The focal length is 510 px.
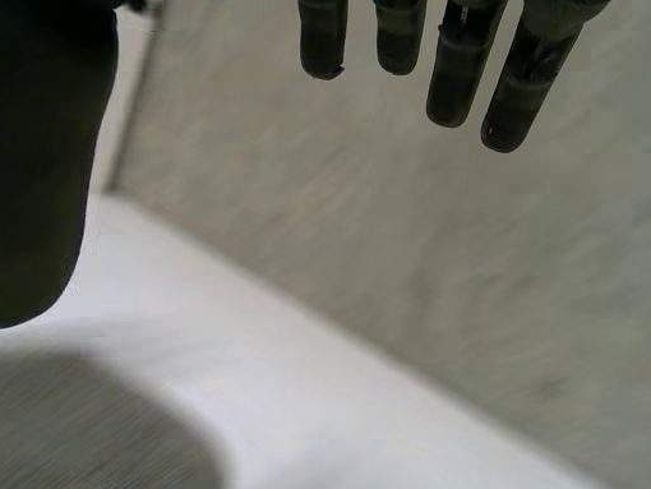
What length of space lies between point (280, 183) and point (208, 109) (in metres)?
0.181

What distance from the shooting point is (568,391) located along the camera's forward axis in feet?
1.975

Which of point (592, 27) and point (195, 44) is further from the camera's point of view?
point (195, 44)

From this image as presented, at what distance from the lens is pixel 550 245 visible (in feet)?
1.961

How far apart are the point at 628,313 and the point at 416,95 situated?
1.168 feet

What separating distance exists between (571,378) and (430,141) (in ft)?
1.088

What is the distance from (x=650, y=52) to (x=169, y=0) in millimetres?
693

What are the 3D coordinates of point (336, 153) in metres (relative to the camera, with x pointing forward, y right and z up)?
(0.711, 0.014, 0.127)

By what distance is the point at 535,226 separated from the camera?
1.978 feet

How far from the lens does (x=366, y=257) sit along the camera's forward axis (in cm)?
70.4

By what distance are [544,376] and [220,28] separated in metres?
0.676

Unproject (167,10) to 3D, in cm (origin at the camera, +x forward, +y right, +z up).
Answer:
(82.7, -26.3, 39.0)

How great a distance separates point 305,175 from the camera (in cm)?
73.6

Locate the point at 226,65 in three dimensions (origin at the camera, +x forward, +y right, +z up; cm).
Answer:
(78.2, -15.5, 27.9)

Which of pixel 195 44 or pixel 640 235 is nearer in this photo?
pixel 640 235

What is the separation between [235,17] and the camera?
76.6 cm

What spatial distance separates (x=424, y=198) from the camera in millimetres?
659

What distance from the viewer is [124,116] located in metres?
0.891

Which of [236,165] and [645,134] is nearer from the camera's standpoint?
[645,134]

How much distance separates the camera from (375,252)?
0.697 metres

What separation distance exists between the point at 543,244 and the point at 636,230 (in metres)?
0.093
